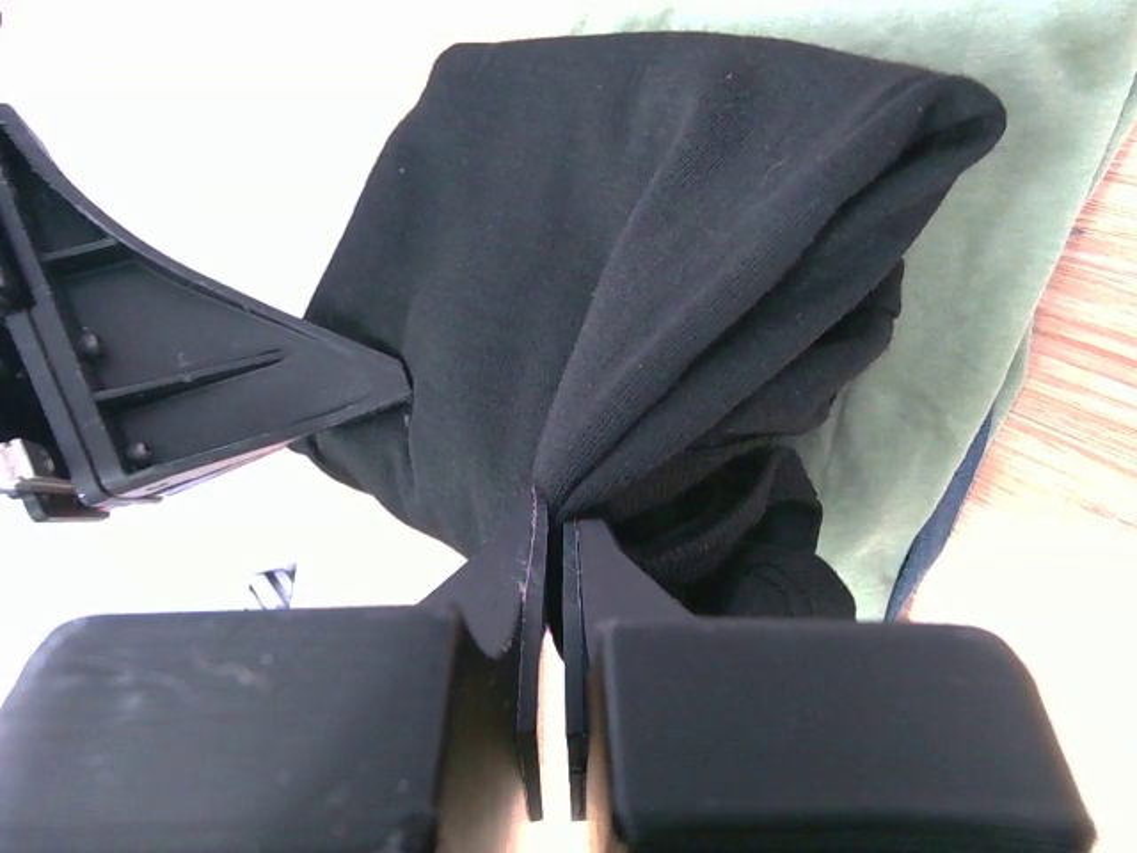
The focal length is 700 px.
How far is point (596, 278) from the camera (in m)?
0.168
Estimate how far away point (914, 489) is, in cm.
19.6
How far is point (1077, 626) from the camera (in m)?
0.195
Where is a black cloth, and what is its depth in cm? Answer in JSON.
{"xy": [622, 247], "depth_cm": 14.4}
